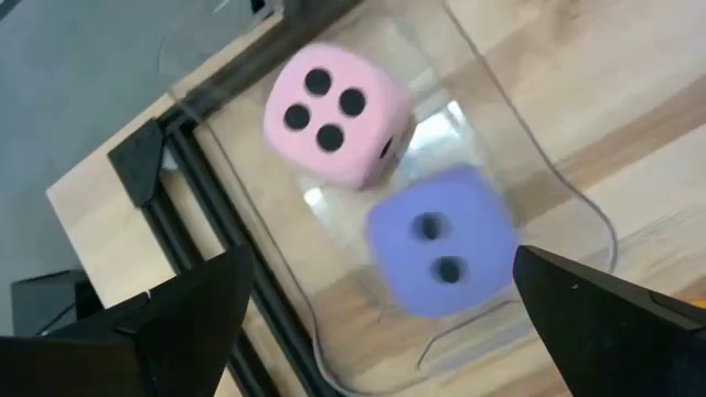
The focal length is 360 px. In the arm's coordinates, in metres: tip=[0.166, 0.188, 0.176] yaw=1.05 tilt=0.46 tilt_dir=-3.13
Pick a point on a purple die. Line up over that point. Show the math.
Purple die: pixel (441, 243)
Where the gripper would land: (416, 241)
Error right in the image ~ 0.014 m
Error up in the image ~ -0.001 m
Image right, in the arm's axes = (cos(yaw), sin(yaw)) = (cos(1.05), sin(1.05)) = (0.498, 0.867)
Image up, in the arm's axes = (-sin(yaw), cos(yaw)) = (-0.867, 0.498)
Move = error right * image right + error up * image up = 0.014 * (0.498, 0.867) + (-0.001) * (-0.867, 0.498) = (0.008, 0.012) m
Target = tip + move = (0.166, 0.188) + (0.008, 0.012) = (0.174, 0.200) m
Length of the move = sqrt(0.008**2 + 0.012**2) = 0.014 m
Lined up to begin with (within 0.02 m)? 0.014 < 0.02, so yes
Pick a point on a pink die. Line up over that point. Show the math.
Pink die: pixel (337, 100)
Where the gripper would land: (416, 241)
Error right in the image ~ -0.045 m
Error up in the image ~ 0.085 m
Image right, in the arm's axes = (cos(yaw), sin(yaw)) = (cos(1.05), sin(1.05)) = (0.498, 0.867)
Image up, in the arm's axes = (-sin(yaw), cos(yaw)) = (-0.867, 0.498)
Move = error right * image right + error up * image up = -0.045 * (0.498, 0.867) + 0.085 * (-0.867, 0.498) = (-0.096, 0.003) m
Target = tip + move = (0.166, 0.188) + (-0.096, 0.003) = (0.070, 0.191) m
Length of the move = sqrt((-0.096)**2 + 0.003**2) = 0.096 m
Lined up to begin with (within 0.02 m)? 0.096 >= 0.02, so no
